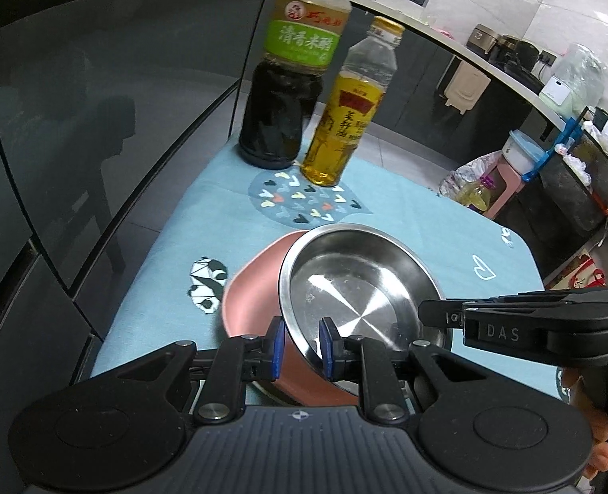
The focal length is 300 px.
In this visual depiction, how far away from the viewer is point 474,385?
6.3cm

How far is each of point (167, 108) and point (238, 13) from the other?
30.5cm

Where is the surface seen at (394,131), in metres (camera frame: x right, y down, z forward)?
(0.544, -0.699, 1.660)

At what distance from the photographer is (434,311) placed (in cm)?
18.0

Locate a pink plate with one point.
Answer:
[252, 289]

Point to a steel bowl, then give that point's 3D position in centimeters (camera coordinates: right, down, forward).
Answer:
(356, 289), at (3.6, 2.9, 20.3)

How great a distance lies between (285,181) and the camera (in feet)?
1.197

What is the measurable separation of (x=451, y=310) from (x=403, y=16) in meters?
1.583

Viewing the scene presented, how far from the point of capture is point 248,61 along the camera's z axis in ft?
2.490

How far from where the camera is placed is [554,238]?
0.877 meters

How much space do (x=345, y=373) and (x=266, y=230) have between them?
0.715ft

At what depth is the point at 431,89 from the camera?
1.398 meters

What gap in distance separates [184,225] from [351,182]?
23.5 cm

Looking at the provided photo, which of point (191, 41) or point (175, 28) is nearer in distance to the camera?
point (175, 28)

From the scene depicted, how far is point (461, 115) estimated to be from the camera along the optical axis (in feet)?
4.816

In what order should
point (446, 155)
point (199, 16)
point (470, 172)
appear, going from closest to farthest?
point (199, 16) → point (470, 172) → point (446, 155)

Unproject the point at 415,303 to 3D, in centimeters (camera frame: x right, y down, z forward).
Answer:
(8.2, 4.1, 20.6)

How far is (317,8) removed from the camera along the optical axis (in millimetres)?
215

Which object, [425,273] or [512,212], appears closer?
[425,273]
